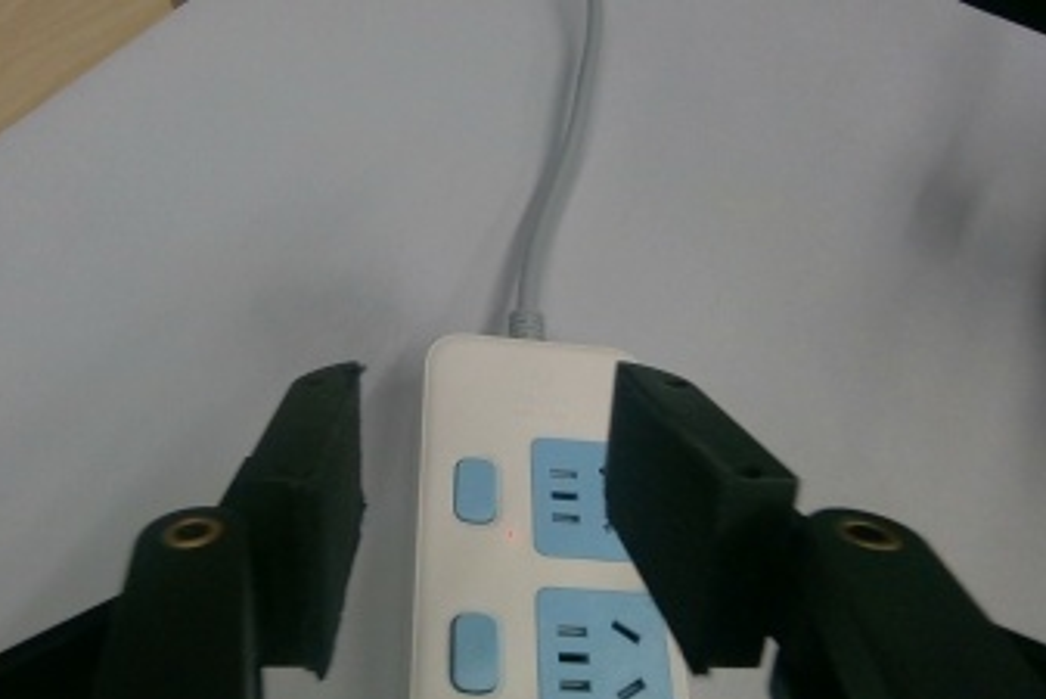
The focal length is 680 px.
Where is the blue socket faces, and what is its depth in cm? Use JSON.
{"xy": [591, 619], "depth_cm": 17.5}
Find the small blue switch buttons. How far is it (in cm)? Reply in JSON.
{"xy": [476, 486], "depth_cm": 18.8}
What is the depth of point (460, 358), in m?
0.206
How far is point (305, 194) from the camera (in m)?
0.266
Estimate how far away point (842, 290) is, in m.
0.276
